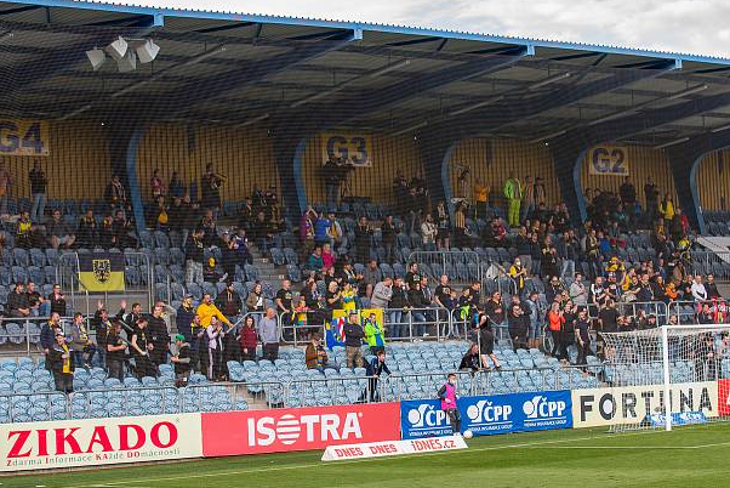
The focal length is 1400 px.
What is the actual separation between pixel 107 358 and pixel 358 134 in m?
12.8

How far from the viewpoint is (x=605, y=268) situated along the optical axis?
3764 centimetres

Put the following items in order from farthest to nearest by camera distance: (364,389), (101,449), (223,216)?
(223,216) → (364,389) → (101,449)

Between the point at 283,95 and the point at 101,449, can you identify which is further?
the point at 283,95

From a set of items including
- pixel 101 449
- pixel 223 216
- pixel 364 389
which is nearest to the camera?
pixel 101 449

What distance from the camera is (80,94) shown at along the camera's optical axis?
3088 cm

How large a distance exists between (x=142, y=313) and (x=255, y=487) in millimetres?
9333

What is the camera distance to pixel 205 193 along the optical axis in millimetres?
32892

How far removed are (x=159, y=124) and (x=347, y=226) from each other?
18.4 feet

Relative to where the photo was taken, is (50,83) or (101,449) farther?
(50,83)

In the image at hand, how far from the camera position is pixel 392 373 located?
29593mm

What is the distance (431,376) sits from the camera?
93.4 feet

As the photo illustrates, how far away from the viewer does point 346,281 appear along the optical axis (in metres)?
32.7

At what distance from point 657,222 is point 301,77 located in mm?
13525

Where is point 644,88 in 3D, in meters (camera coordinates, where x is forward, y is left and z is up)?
(37.34, -7.48, 4.17)

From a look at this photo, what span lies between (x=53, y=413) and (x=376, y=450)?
5589 millimetres

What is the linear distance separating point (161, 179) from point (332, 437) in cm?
998

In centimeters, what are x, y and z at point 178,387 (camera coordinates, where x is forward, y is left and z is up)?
(2478, 330, -255)

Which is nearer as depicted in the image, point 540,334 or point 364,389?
point 364,389

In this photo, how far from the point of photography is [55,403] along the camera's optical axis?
23900 mm

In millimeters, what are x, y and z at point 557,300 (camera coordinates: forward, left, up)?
(33395, -4591, -1347)

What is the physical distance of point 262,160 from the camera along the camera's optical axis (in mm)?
34104

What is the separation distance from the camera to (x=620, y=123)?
4025cm
